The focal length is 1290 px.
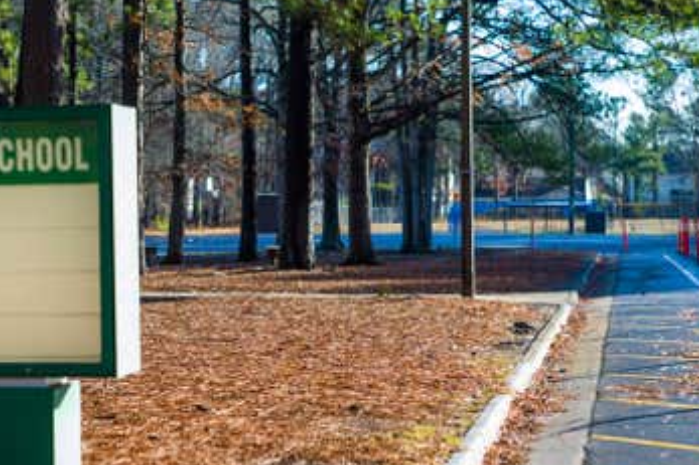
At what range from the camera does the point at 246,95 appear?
35444 millimetres

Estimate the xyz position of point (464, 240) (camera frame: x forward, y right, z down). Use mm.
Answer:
(21053, 1841, 134)

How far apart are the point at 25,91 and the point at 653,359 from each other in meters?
7.22

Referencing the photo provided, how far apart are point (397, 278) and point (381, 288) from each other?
3640mm

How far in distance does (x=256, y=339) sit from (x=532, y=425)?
577 centimetres

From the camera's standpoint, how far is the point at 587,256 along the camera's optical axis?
42.8m

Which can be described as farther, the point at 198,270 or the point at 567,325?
the point at 198,270

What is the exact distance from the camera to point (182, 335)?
15.9 m

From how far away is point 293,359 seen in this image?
1345 cm

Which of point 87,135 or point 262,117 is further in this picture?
point 262,117

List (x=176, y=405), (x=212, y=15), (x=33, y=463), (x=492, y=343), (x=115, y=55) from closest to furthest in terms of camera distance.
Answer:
(x=33, y=463) → (x=176, y=405) → (x=492, y=343) → (x=115, y=55) → (x=212, y=15)

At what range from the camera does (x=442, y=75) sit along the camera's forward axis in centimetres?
3370

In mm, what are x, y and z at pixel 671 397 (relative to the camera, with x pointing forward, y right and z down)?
(11133, 2718, 1402)

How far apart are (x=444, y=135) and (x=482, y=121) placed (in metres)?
11.4

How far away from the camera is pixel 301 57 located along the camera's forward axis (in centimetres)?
2787

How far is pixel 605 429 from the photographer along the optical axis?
968 cm

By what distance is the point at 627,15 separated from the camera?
598 inches

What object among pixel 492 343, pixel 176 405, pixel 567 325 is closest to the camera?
pixel 176 405

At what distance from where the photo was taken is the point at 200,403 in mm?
10497

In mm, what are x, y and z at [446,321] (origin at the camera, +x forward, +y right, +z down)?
(17531, 1297, 1197)

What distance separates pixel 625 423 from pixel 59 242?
5.00 m

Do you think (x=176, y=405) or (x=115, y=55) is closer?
(x=176, y=405)

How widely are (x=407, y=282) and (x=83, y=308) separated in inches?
785
